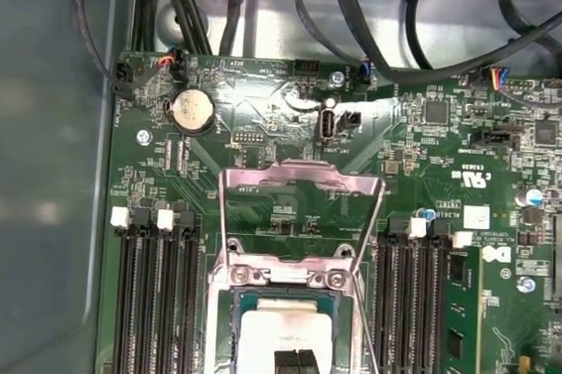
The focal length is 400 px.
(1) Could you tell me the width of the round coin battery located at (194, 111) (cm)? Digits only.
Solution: 2.1
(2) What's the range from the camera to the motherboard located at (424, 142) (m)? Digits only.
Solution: 0.199
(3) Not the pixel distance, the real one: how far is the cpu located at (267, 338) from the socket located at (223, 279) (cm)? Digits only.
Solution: 3.5
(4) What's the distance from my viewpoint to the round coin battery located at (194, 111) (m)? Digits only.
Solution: 0.190
